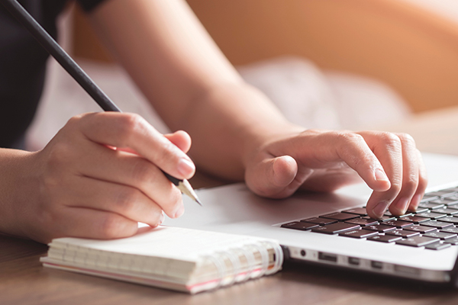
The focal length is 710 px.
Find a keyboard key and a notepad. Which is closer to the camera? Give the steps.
Keyboard key: at (335, 228), depth ~ 36.0 cm
Notepad: at (171, 258), depth ~ 30.5 cm
Comparison: 30.5 < 36.0
Closer to the camera: notepad
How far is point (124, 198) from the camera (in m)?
0.343
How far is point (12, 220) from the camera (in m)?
0.370
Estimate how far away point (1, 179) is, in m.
0.374
